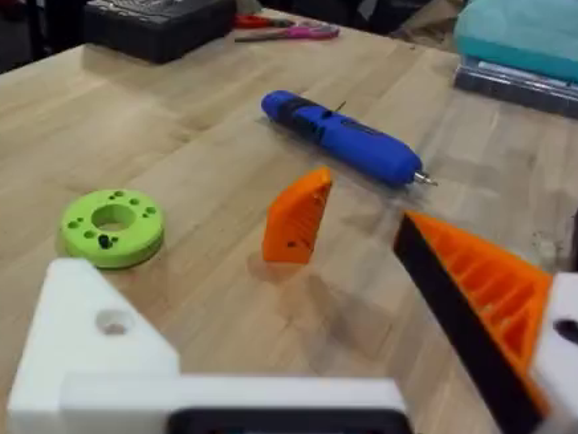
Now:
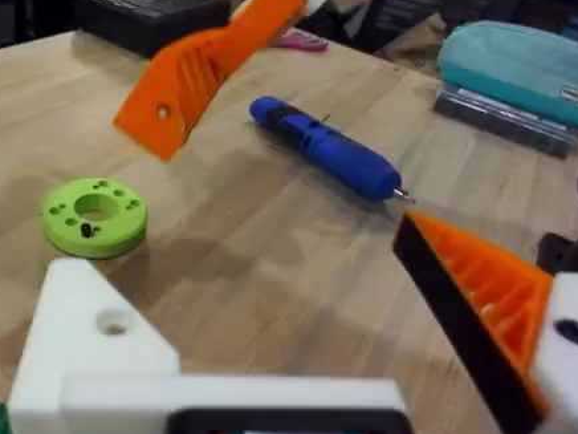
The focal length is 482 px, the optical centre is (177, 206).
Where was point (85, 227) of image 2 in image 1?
[103, 239]
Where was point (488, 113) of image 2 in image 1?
[512, 84]
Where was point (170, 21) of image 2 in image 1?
[176, 25]
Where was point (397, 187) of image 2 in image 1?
[417, 171]
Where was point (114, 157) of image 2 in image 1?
[129, 166]
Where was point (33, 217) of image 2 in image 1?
[53, 232]
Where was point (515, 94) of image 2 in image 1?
[538, 62]
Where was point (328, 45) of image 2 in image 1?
[339, 31]
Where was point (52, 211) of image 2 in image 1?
[70, 226]
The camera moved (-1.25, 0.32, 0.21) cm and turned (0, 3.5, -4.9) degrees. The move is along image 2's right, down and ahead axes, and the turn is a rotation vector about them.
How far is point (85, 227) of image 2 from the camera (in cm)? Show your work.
Match in image 1: (103, 239)
Lens distortion: small
Corrected for the turn = (103, 239) rotated by (0, -3.5, 4.9) degrees = (70, 232)
Parallax in x = 70 - 85 = -15 px
Pixels from centre = 70 - 177 = -107 px
Depth = (focal length * move right - pixels from centre * move ahead) / parallax = (482 * (-1.25) - (-107) * 0.21) / (-15) = (-602.5 - (-22.47)) / (-15) = -580.03 / (-15) = 38.7 cm
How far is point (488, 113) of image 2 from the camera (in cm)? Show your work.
Match in image 1: (512, 84)
Lens distortion: small
Corrected for the turn = (512, 84) rotated by (0, -3.5, 4.9) degrees = (479, 116)
Parallax in x = 479 - 488 = -9 px, too small to triangulate
Depth ~ 70.2 cm
